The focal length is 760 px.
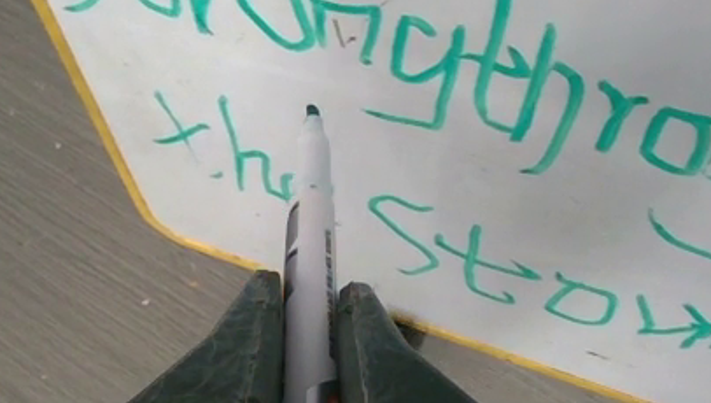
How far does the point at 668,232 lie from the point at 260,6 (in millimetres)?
128

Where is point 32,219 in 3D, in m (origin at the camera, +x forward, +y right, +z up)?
(0.401, -0.174, -0.010)

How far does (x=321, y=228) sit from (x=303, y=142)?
0.103 ft

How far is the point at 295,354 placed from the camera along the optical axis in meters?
0.117

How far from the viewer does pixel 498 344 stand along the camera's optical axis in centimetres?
30.7

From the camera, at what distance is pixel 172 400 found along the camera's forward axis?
8.5 cm

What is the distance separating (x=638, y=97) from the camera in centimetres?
17.9

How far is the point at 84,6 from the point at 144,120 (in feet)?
0.172

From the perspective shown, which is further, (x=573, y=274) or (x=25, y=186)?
(x=25, y=186)

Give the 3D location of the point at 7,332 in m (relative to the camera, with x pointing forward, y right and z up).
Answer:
(0.410, -0.192, -0.072)

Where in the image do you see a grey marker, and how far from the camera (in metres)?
(305, 232), 0.148 metres

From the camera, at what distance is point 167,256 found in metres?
0.379

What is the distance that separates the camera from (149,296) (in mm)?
384

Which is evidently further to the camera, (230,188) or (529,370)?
(529,370)

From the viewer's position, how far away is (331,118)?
0.760 feet

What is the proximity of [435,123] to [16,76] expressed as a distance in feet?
0.917

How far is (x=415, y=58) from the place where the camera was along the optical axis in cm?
19.8

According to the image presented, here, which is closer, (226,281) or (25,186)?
(226,281)
